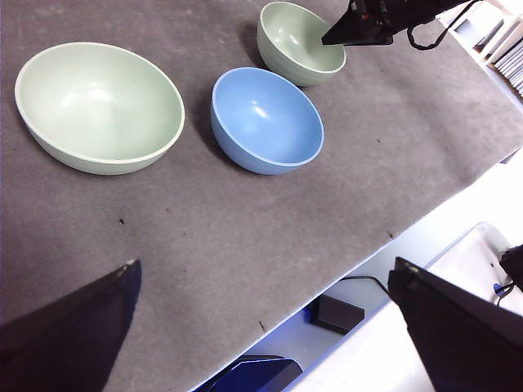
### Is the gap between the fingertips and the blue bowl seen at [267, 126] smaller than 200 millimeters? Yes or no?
no

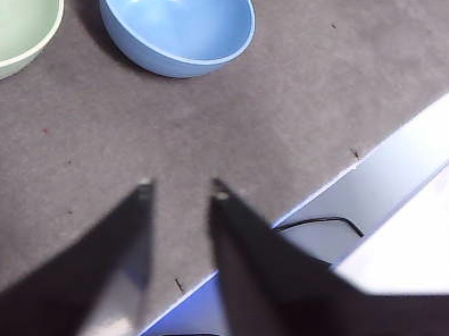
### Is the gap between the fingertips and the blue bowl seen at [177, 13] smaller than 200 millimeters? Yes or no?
no

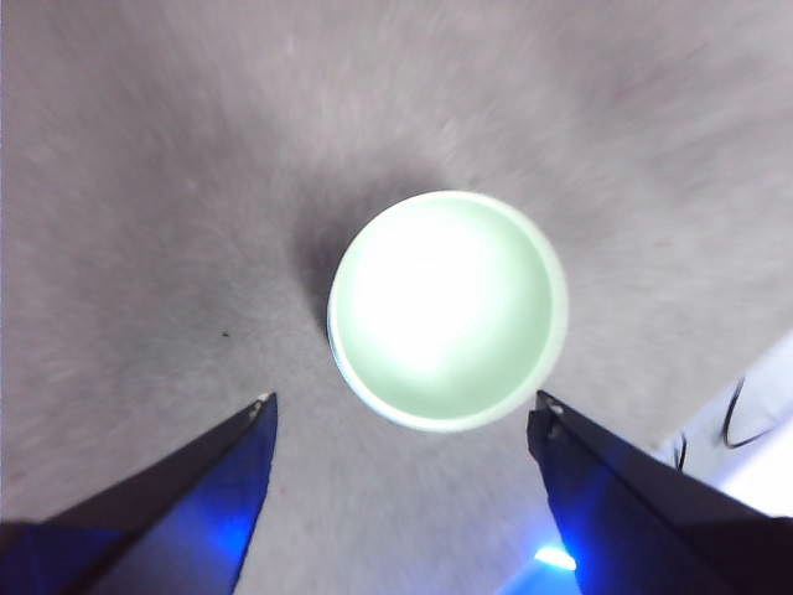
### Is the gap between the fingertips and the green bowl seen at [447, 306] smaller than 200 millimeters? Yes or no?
no

